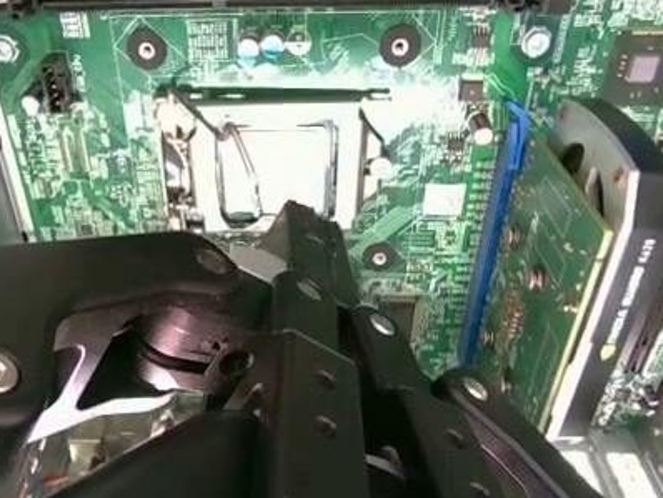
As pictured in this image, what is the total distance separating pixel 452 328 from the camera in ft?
0.874

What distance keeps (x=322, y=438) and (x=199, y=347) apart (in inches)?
1.57

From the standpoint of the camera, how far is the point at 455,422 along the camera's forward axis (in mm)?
100

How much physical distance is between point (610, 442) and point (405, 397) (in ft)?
0.763

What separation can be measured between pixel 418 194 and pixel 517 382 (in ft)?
0.230

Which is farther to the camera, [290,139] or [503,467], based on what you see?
[290,139]

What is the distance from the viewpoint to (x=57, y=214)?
22.9 cm

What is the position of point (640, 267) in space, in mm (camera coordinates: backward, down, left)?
(-163, 5, -72)

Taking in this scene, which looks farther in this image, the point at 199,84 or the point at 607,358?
the point at 199,84

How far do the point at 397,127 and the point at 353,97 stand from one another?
1.8 centimetres

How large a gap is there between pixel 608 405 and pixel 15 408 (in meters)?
0.279

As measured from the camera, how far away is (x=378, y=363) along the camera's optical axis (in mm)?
114

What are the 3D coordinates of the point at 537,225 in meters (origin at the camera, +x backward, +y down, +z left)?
(-0.196, -0.006, -0.058)

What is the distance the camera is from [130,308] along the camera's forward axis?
9.7cm

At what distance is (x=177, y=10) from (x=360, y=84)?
6.0 cm

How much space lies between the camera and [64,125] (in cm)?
21.1

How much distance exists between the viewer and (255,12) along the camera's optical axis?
19.6cm

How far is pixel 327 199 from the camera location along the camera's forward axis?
0.224m

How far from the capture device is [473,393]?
11.9 cm

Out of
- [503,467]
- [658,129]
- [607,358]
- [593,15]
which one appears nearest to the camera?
[503,467]

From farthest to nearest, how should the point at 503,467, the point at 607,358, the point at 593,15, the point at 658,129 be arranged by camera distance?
1. the point at 658,129
2. the point at 593,15
3. the point at 607,358
4. the point at 503,467

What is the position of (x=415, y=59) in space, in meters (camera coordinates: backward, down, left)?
(-0.206, -0.057, -0.025)

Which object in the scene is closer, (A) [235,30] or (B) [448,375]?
(B) [448,375]
